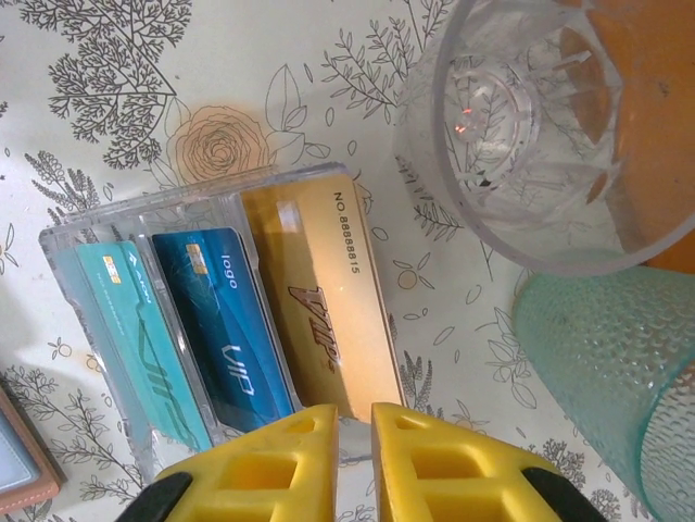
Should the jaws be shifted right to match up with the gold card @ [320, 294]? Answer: no
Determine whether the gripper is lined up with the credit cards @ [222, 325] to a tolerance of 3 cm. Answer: no
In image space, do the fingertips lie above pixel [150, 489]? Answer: yes
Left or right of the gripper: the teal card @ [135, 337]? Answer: left
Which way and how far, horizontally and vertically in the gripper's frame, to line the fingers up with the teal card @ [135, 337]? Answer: left: 8.5 cm and down: 2.5 cm
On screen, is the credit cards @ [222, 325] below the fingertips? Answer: no
